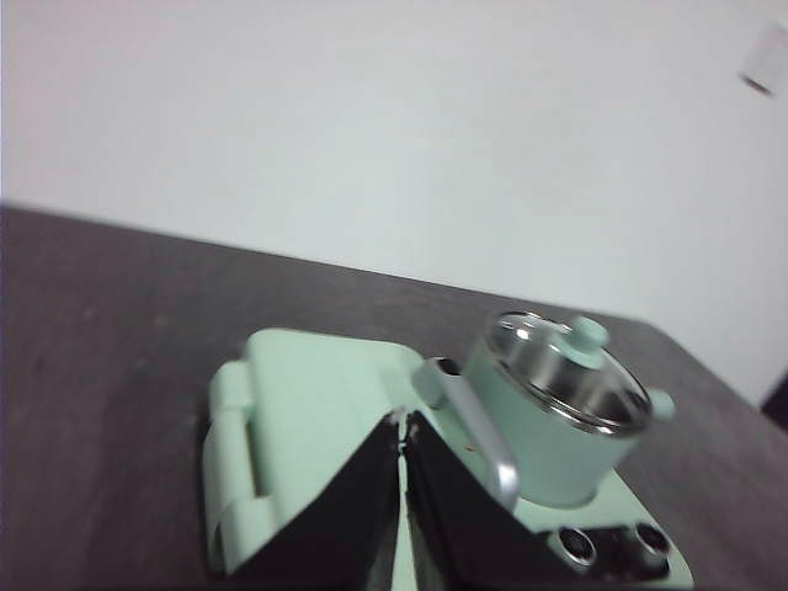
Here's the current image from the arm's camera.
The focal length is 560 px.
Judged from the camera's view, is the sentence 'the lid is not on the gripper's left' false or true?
true

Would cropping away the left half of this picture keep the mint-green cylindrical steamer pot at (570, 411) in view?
yes

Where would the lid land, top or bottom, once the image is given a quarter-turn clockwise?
bottom

